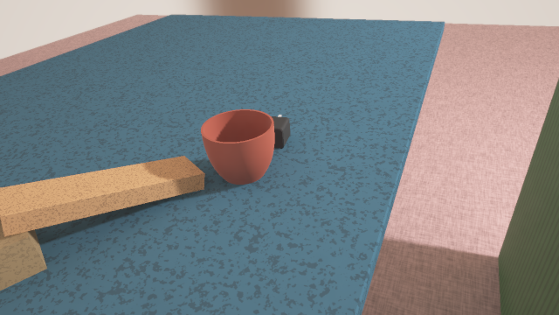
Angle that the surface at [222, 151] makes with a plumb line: 2 deg
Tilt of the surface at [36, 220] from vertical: 0 deg
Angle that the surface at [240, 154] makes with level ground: 87 deg
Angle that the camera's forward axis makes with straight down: 58 deg
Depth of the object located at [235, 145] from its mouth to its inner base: 6.6 cm
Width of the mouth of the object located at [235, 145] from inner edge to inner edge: 8.5 cm
